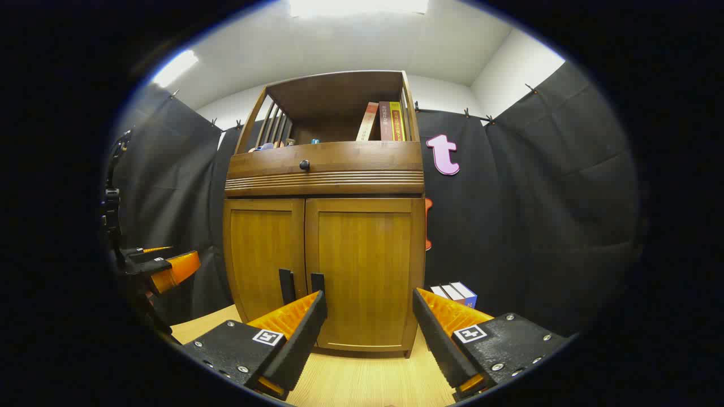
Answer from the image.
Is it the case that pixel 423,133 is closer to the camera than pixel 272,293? No.
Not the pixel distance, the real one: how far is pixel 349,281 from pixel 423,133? 39 inches.
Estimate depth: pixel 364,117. 24 inches.
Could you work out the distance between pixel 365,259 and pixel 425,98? 75 inches.
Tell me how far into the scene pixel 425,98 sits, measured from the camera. 58 inches.
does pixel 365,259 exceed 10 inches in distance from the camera Yes.
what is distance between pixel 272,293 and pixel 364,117 29 inches.
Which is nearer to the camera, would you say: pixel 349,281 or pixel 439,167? Pixel 349,281.
